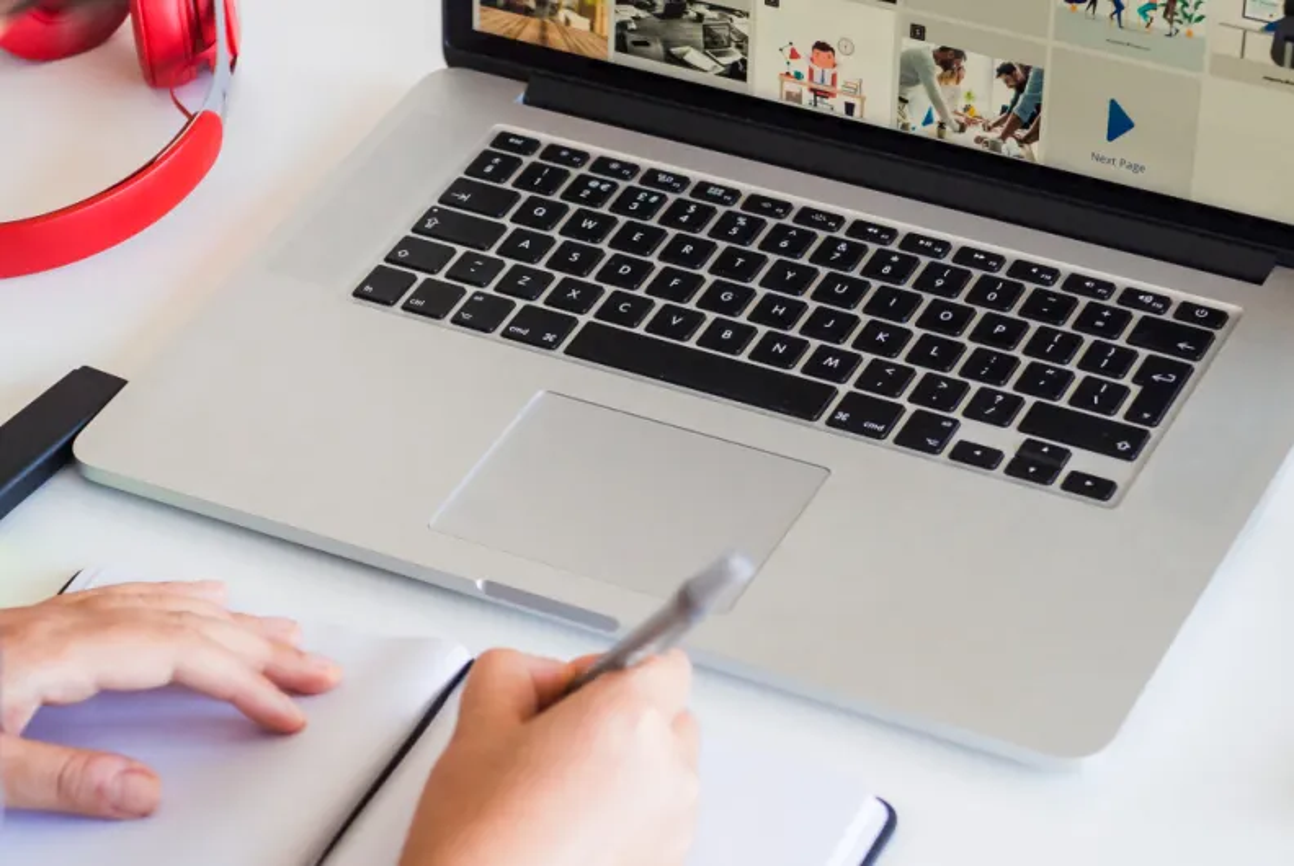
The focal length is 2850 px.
Taking its longest dimension, the trackpad measures about 11 centimeters.
In the real world, the longest dimension of the black keyboard is about 27 centimeters.
Looking through the camera, the black keyboard is about 98 centimeters away.
Lengthwise, the laptop hinge comes in at around 27 centimeters.
